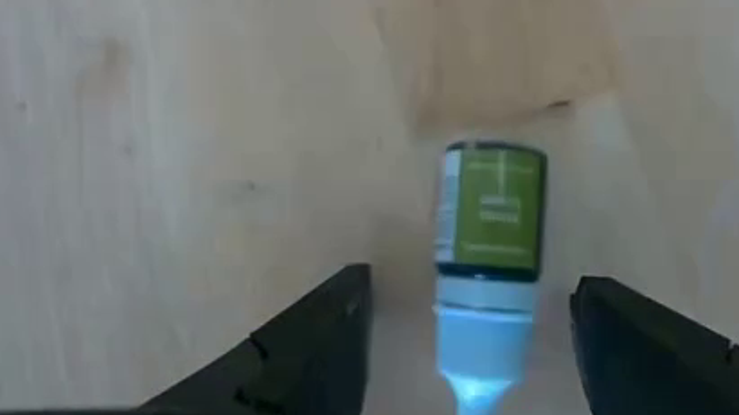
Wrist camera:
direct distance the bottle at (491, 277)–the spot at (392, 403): 3 cm.
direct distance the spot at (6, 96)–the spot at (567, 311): 12 cm.
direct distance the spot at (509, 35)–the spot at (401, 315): 6 cm.
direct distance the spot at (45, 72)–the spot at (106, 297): 5 cm.
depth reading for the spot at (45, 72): 13 cm.
